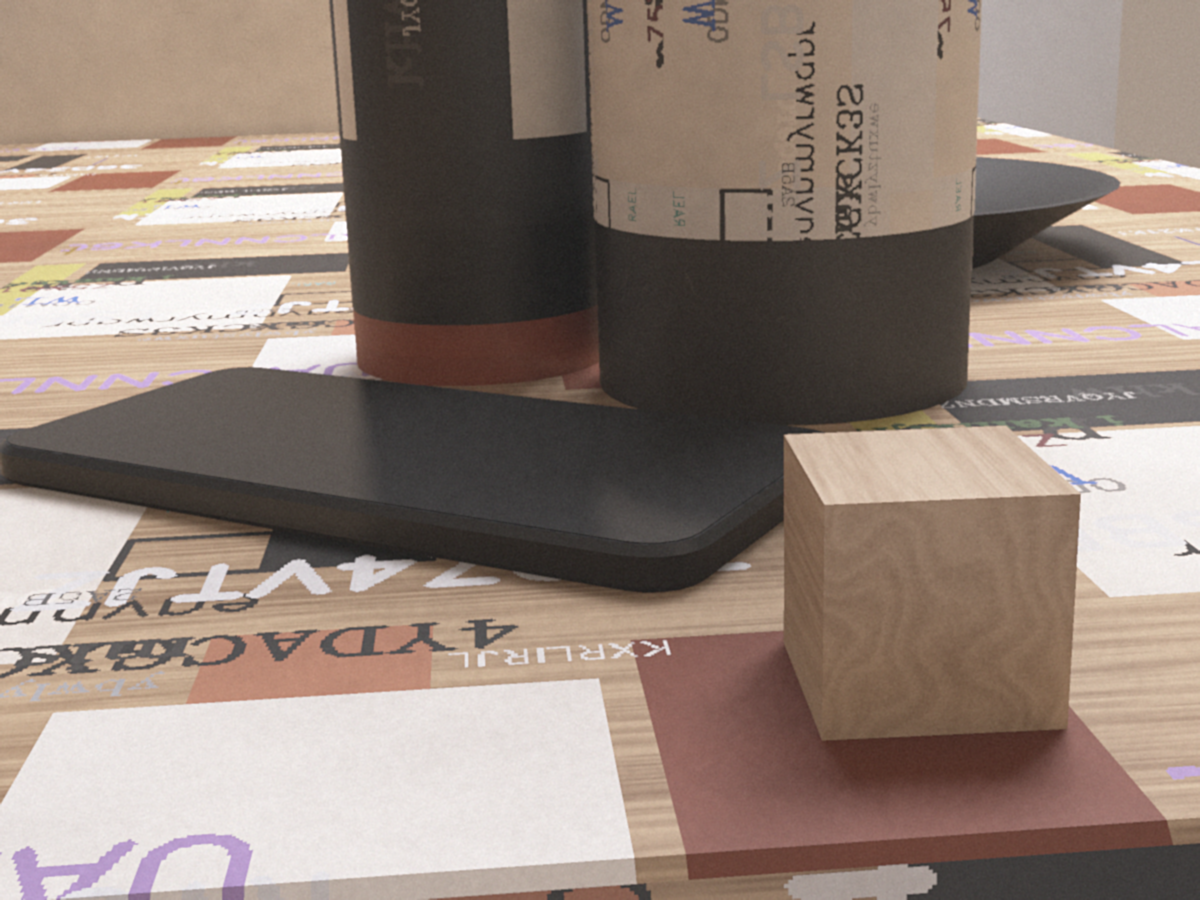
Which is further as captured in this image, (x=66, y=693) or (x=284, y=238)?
(x=284, y=238)

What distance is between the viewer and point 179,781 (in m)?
0.19

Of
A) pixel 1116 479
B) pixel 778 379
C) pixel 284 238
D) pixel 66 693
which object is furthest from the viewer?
pixel 284 238

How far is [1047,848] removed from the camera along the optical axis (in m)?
0.17

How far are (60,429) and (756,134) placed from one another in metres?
0.15

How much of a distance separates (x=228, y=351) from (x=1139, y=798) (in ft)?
1.00

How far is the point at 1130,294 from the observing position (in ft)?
1.53

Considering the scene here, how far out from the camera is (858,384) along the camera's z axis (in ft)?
1.10

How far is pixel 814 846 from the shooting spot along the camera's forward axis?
0.564 ft

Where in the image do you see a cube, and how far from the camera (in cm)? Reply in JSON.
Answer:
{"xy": [928, 582], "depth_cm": 19.0}

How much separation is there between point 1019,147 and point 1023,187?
0.33m

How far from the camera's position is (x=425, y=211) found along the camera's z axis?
1.213 feet

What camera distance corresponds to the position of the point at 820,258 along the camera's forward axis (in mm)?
327

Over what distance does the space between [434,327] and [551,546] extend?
139 mm

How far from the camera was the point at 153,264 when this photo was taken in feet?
1.89

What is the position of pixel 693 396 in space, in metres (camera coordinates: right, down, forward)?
(0.020, -0.012, 0.342)

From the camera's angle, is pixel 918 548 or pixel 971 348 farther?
pixel 971 348

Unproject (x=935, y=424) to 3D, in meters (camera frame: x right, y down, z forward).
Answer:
(0.072, -0.005, 0.335)
